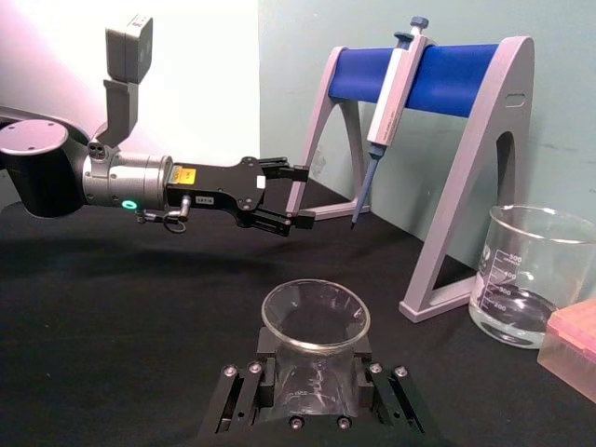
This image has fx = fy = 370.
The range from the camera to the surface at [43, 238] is 0.519 meters.
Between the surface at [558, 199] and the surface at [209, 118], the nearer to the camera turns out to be the surface at [558, 199].
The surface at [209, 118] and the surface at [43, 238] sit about 0.620 meters from each other.
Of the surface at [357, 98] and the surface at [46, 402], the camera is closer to the surface at [46, 402].
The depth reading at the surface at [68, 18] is 0.822 meters.
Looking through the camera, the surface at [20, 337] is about 0.333 meters away.
